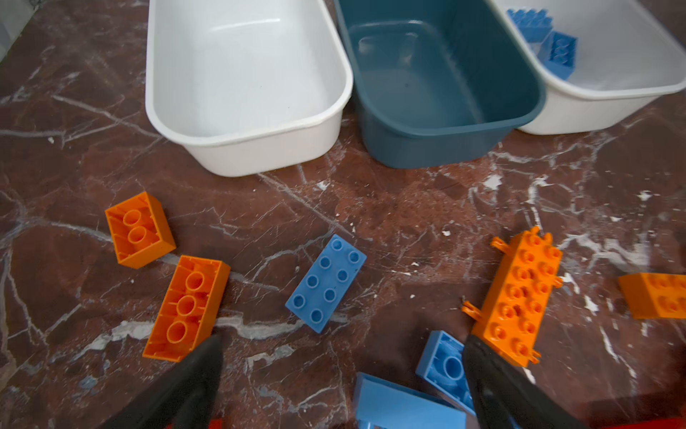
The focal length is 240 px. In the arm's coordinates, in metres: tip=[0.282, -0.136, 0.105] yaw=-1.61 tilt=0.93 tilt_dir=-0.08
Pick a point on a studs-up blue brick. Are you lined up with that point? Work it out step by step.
Studs-up blue brick: pixel (315, 298)
Going straight down, the gripper lands at: (333, 347)
Gap right in the picture ≈ -0.014 m
Gap up in the picture ≈ 0.029 m
Picture right, in the arm's axes = (cos(yaw), sin(yaw)) = (cos(-1.61), sin(-1.61)) = (-0.039, -0.999)
Picture up, in the arm's axes = (-sin(yaw), cos(yaw)) = (0.999, -0.039)
Move = gap right · picture right + gap up · picture up = -0.014 · (-0.039, -0.999) + 0.029 · (0.999, -0.039) = (0.030, 0.013) m
Target = tip + move = (0.282, -0.136) + (0.030, 0.013) = (0.312, -0.123) m
Distance to move = √(0.030² + 0.013²) = 0.033 m
Lined up (within 0.02 m)? 0.033 ≥ 0.02, so no
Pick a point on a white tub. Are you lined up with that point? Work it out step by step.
White tub: pixel (248, 78)
Going straight down, the gripper lands at: (333, 347)
Gap right in the picture ≈ -0.101 m
Gap up in the picture ≈ 0.265 m
Picture right, in the arm's axes = (cos(yaw), sin(yaw)) = (cos(-1.61), sin(-1.61)) = (-0.039, -0.999)
Picture up, in the arm's axes = (-sin(yaw), cos(yaw)) = (0.999, -0.039)
Move = gap right · picture right + gap up · picture up = -0.101 · (-0.039, -0.999) + 0.265 · (0.999, -0.039) = (0.269, 0.091) m
Target = tip + move = (0.282, -0.136) + (0.269, 0.091) = (0.551, -0.045) m
Distance to move = √(0.269² + 0.091²) = 0.284 m
Lined up (within 0.02 m)? 0.284 ≥ 0.02, so no
